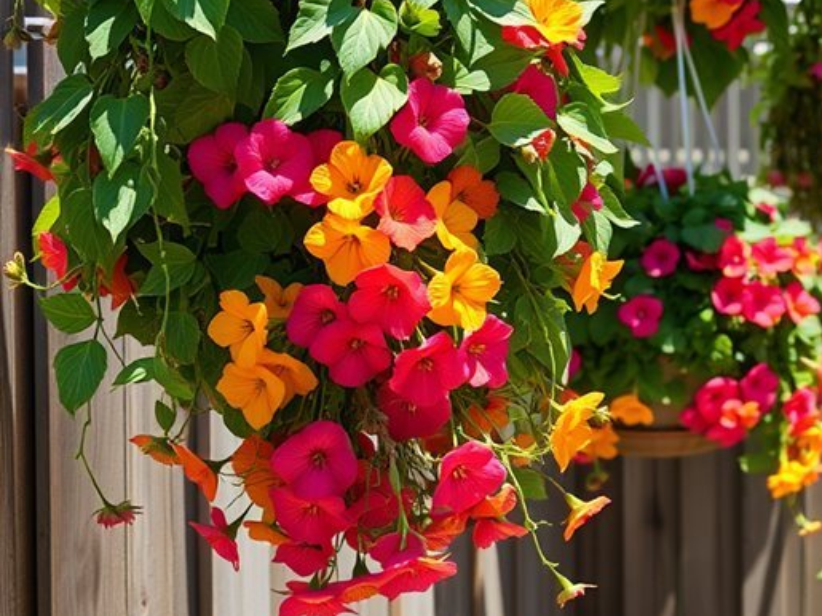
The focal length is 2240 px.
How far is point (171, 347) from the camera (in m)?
1.877
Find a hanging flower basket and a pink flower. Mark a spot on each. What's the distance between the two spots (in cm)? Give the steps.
Hanging flower basket: pixel (717, 331), depth ≈ 305.1 cm
Pink flower: pixel (219, 163), depth ≈ 184.0 cm
Gap across the image ≈ 57.5 cm
Depth gap = 305.1 − 184.0 = 121.1 cm
Straight-line distance = √(gap across the image² + depth gap²) = √(57.5² + 121.1²) = 134.1 cm
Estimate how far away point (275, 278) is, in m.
1.882
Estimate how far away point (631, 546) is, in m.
4.356
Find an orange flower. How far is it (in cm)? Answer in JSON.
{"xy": [347, 246], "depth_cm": 176.9}
